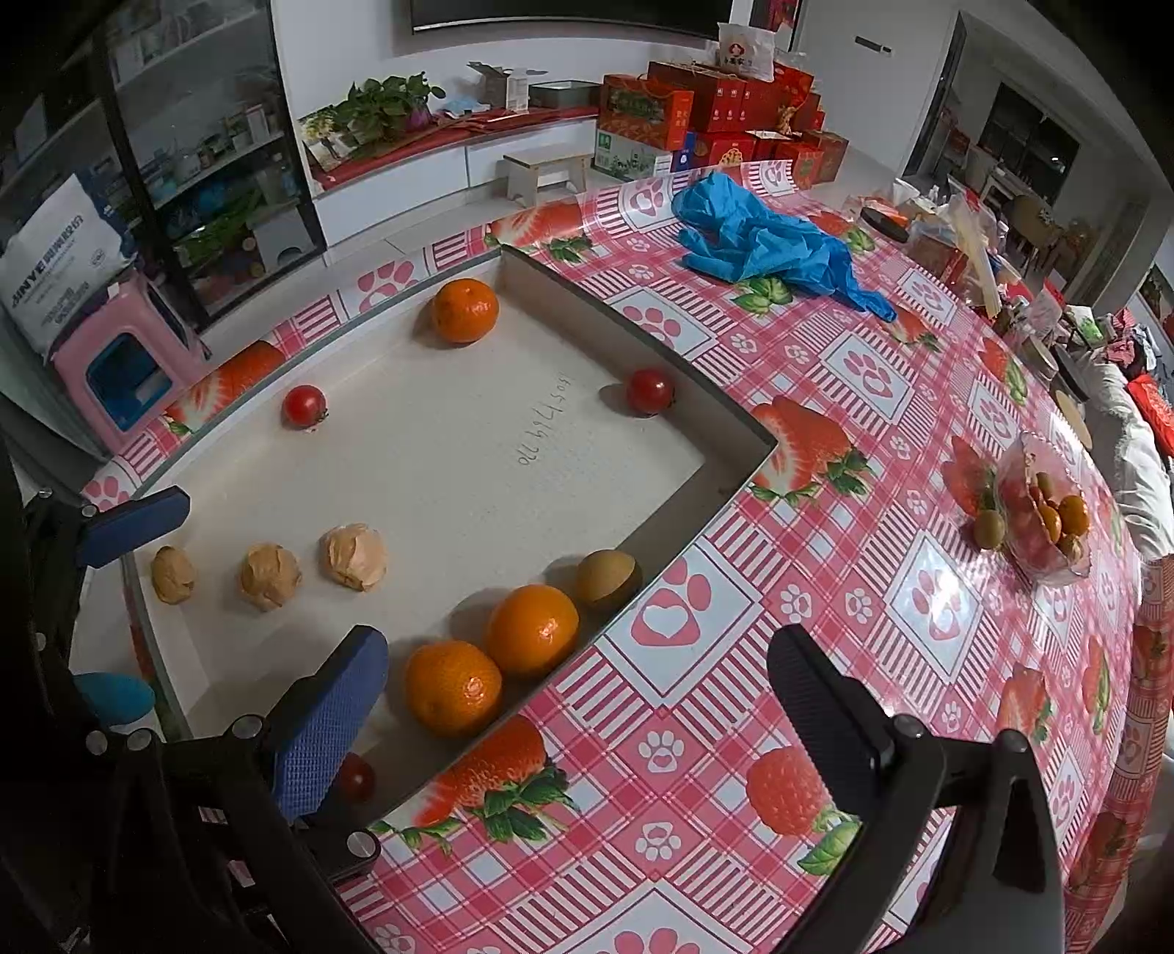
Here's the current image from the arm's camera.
[request] Suppose two copies of the red tomato at (356, 776) slid sideways at the same speed in opposite directions. Which way, left or right, is the one that exits the photo first going?
[reply] left
[request] When rendering a z-buffer whose values increase with distance from the camera, which has the smaller value, the cherry tomato at (650, 389) or the red tomato at (356, 776)?
[reply] the red tomato
[request] Should a gripper that must stay clear of the cherry tomato at (650, 389) avoid moving right from the red tomato at (356, 776), as seen by the camera?
[reply] yes
[request] With focus locked on the red tomato at (356, 776), does the cherry tomato at (650, 389) sit in front of the focus or behind the focus?
[reply] behind the focus
